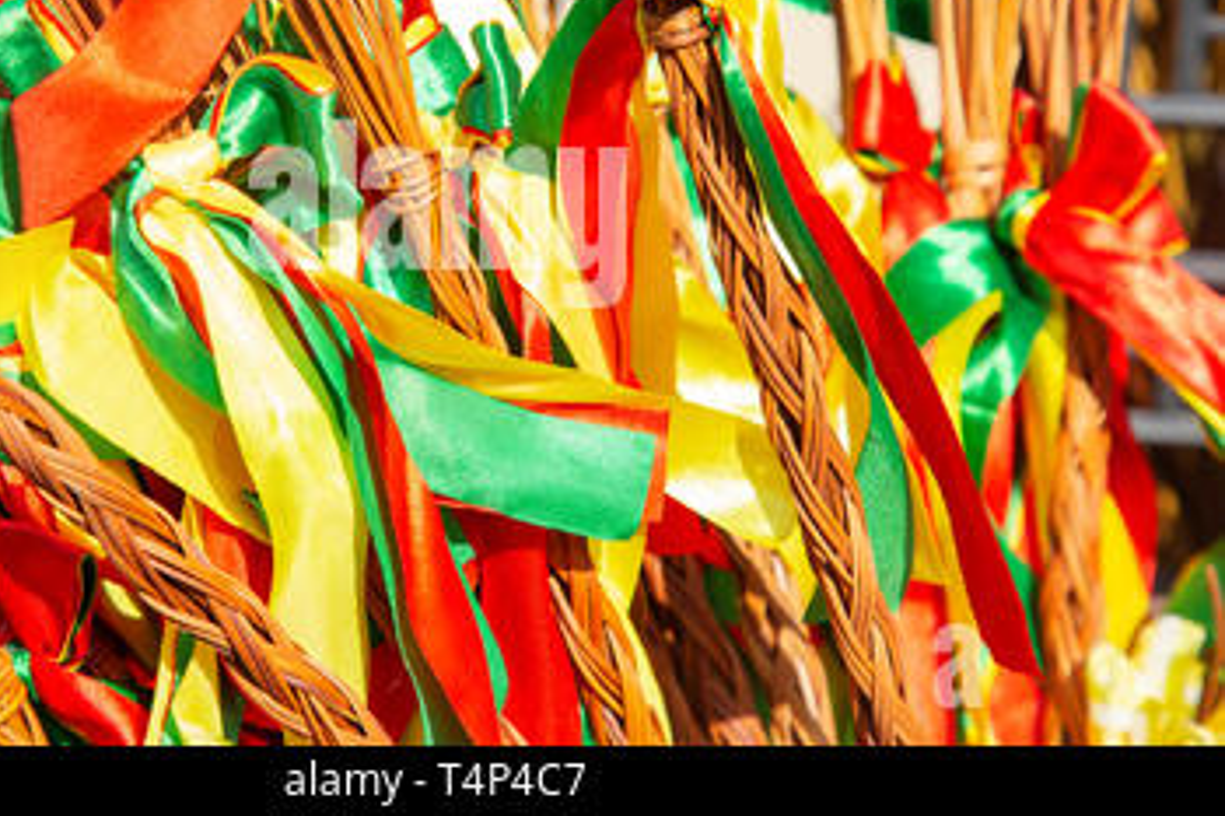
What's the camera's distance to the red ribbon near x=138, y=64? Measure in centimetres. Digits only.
62.2
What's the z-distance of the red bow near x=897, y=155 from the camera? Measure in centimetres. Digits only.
76.7
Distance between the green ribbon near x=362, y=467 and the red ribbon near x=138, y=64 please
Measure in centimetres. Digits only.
12.3
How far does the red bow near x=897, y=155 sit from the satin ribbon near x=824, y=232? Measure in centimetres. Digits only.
15.5
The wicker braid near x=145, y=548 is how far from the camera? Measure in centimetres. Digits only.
61.8
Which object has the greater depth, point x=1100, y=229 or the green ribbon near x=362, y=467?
point x=1100, y=229
